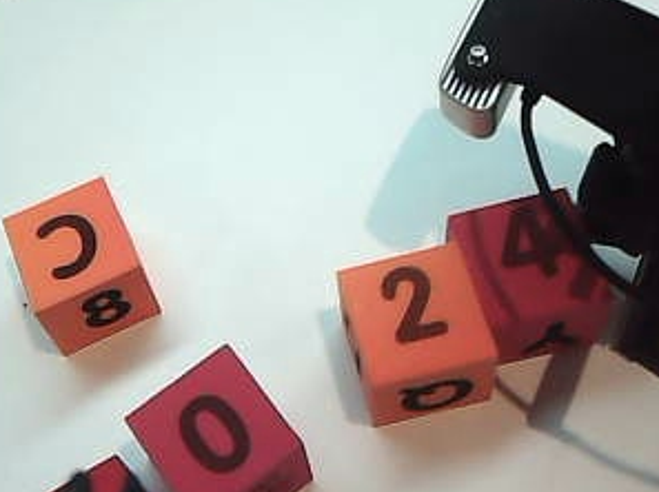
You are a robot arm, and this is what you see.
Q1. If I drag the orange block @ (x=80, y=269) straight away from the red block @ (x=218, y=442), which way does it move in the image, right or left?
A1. left

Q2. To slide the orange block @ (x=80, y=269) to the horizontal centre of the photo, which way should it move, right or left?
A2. right

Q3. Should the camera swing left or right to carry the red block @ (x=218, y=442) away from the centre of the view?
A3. right

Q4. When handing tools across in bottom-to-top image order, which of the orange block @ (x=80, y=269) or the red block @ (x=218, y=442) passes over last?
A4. the orange block

